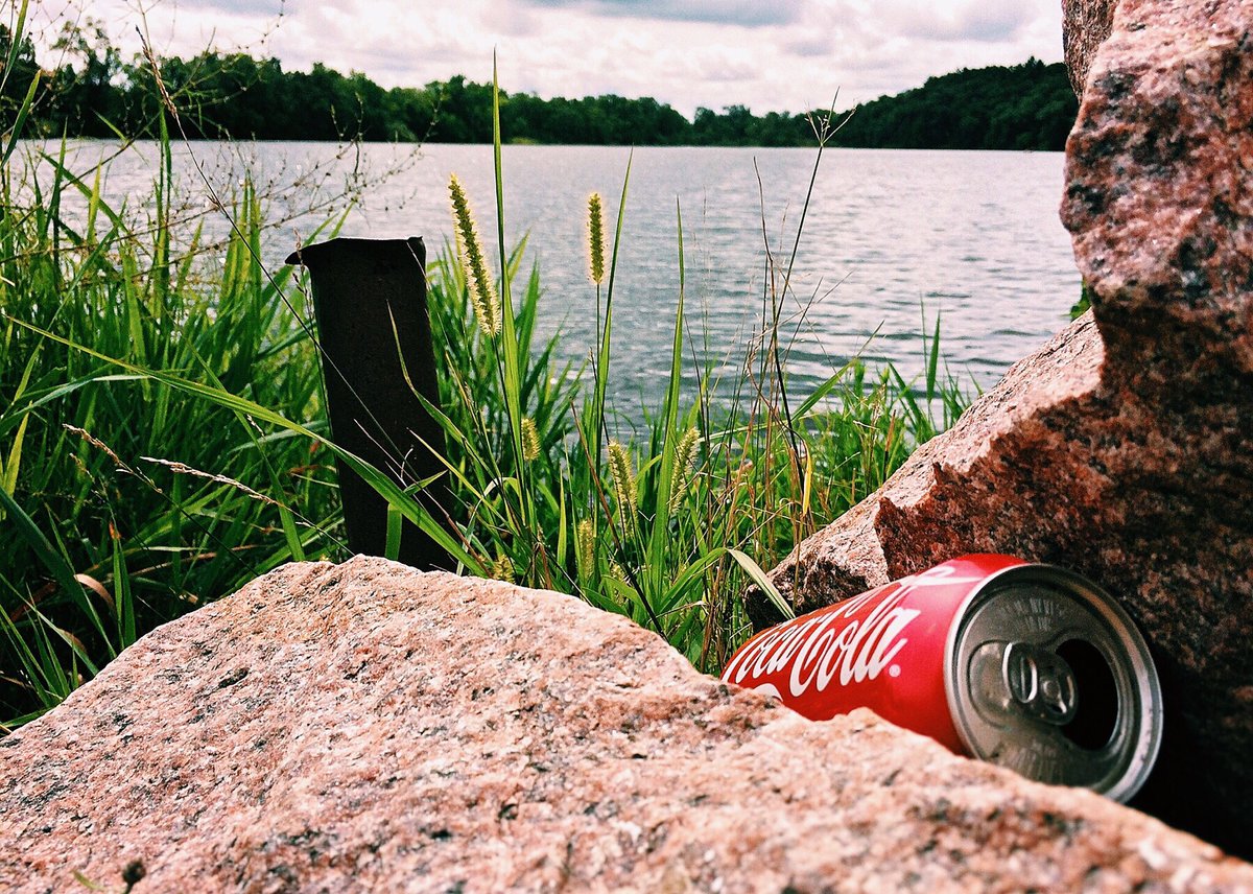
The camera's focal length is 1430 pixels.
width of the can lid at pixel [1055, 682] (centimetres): 5.2
